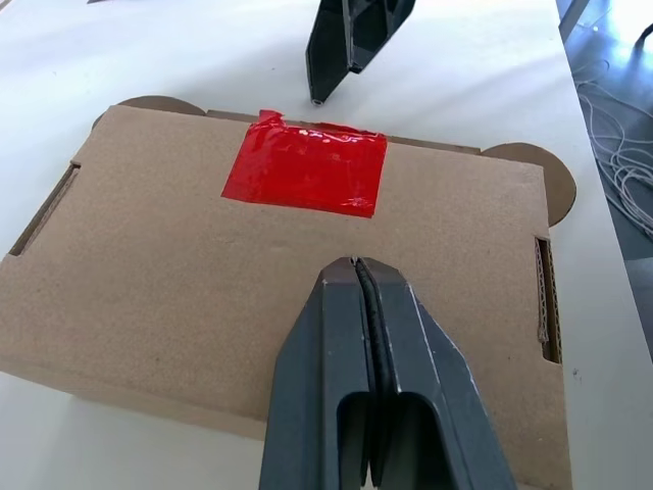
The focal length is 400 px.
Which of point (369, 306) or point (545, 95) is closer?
point (369, 306)

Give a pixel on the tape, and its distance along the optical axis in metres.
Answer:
(306, 169), 0.125 metres

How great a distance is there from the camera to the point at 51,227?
0.114 meters

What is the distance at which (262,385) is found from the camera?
0.280ft

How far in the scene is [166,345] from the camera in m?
0.091

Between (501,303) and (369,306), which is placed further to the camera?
(501,303)

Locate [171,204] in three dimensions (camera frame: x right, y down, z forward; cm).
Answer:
(-4.6, -1.2, 11.8)

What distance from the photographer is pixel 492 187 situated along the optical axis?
0.398ft

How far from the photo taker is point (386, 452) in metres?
0.063

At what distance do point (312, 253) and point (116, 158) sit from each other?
0.245 ft

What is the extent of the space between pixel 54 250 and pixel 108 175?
0.030 meters

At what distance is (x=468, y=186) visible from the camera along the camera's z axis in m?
0.121

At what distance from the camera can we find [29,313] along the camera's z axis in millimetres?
97

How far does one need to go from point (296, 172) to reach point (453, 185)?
4.8 centimetres

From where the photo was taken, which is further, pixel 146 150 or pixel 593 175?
pixel 593 175

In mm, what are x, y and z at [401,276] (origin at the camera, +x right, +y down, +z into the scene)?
(16, 6, 83)

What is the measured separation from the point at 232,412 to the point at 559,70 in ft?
0.988

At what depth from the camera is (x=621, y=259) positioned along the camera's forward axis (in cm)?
18.4
